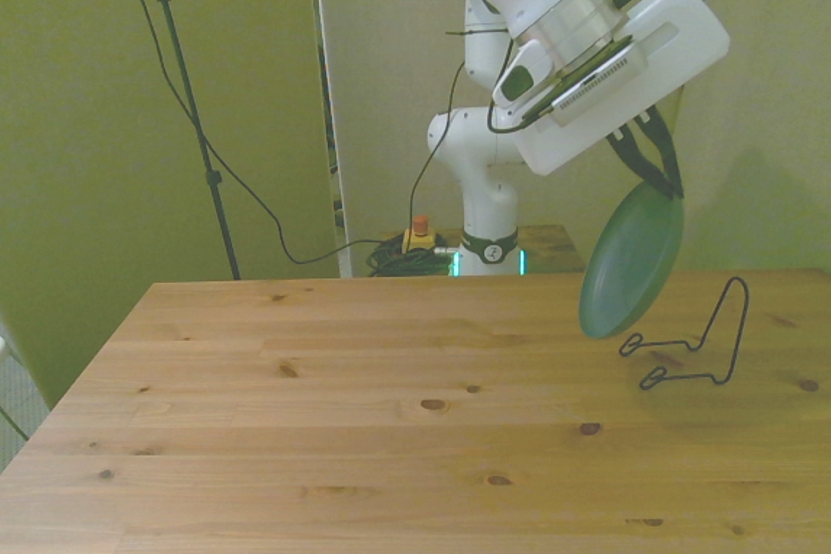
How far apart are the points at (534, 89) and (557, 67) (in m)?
0.029
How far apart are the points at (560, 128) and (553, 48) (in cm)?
8.0
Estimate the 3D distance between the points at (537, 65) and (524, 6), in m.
0.049
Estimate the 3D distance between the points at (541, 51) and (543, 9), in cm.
3.3
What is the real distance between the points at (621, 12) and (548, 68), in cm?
7.3
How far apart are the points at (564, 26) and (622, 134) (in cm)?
12.0
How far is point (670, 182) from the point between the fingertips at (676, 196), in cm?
2.4
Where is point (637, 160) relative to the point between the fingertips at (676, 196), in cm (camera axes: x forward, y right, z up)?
-1.9, -4.7, 3.1
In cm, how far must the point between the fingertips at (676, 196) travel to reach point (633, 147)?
7.3
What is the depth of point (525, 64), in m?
0.506
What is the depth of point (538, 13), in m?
0.473
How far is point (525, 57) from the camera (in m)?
0.502
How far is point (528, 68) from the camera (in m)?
0.507
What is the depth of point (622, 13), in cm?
48.2
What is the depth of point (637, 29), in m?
0.480
